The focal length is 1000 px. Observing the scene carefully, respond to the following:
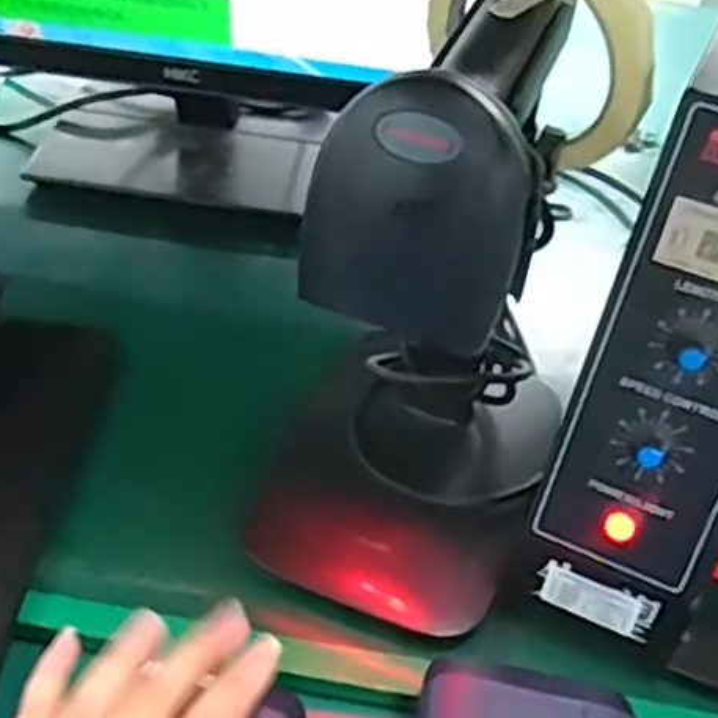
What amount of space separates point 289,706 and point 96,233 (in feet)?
1.287

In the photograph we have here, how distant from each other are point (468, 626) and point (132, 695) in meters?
0.165

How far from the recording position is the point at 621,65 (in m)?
0.375

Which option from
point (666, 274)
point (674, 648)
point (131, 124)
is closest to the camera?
point (666, 274)

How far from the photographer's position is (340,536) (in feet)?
1.486

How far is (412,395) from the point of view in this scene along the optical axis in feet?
1.645

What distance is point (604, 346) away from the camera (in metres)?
0.383

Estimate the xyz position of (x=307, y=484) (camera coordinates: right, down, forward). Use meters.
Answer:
(-0.025, 0.060, 0.473)

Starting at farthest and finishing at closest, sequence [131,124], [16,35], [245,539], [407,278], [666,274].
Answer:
[131,124]
[16,35]
[245,539]
[666,274]
[407,278]

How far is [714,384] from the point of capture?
371 millimetres

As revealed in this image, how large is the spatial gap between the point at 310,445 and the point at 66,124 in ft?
1.166

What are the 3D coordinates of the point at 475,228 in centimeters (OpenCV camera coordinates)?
(3.5, -4.0, 30.4)

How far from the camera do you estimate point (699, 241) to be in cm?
35.7

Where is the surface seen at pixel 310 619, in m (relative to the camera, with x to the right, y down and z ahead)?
(-0.022, 0.116, 0.440)

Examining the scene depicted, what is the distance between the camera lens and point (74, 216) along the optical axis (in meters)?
0.674

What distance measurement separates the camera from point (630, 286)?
37.3 cm

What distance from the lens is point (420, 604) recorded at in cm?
44.1

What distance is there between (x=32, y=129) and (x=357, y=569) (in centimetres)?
43.8

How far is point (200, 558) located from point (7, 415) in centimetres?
12.7

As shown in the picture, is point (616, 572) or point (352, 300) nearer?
point (352, 300)

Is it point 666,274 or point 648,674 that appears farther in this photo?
point 648,674

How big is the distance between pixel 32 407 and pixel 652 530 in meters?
0.304

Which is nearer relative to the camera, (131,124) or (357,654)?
(357,654)
